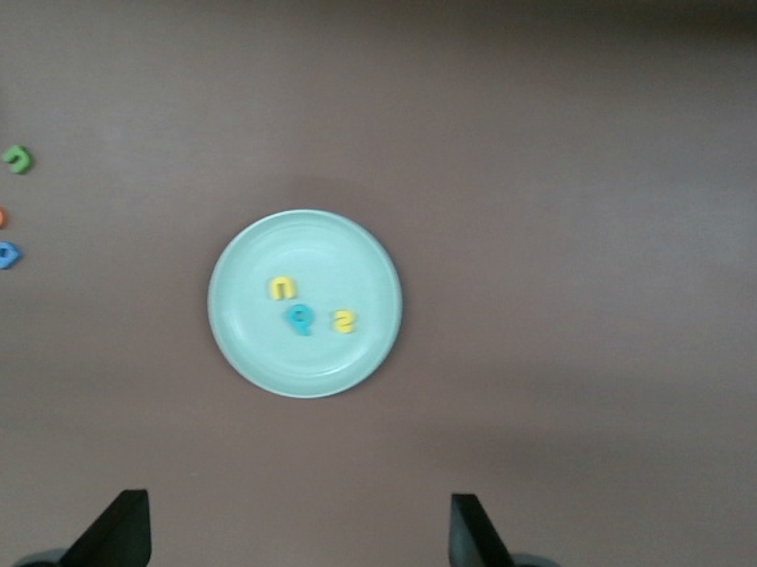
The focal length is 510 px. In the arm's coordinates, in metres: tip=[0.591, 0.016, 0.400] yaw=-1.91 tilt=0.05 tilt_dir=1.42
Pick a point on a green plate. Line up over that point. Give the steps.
Green plate: at (303, 286)
Going straight down, the gripper lands at: (341, 328)
Offset right in the image ≈ -0.039 m
Offset up in the image ≈ 0.045 m
Image right, in the arm's axes = (cos(yaw), sin(yaw)) = (cos(-1.91), sin(-1.91)) = (-0.333, -0.943)
Image up, in the arm's axes = (-sin(yaw), cos(yaw)) = (0.943, -0.333)
Move = offset right · image right + offset up · image up = -0.039 · (-0.333, -0.943) + 0.045 · (0.943, -0.333) = (0.055, 0.022) m
Goal = tip + move = (0.591, 0.016) + (0.055, 0.022) = (0.646, 0.038) m
Distance to move = √(0.055² + 0.022²) = 0.059 m
Lined up to begin with (within 0.02 m)? 0.059 ≥ 0.02, so no
